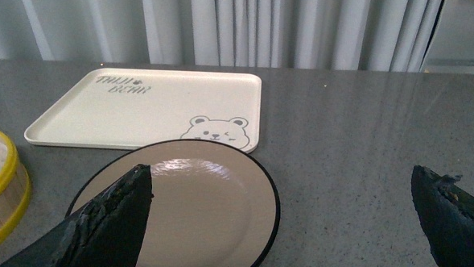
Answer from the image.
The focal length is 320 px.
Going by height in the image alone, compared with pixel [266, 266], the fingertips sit higher.
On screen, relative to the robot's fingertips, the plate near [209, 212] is lower.
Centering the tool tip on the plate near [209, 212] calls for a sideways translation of 2.1 in to the left.
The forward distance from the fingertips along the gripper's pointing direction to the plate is 7.2 in.
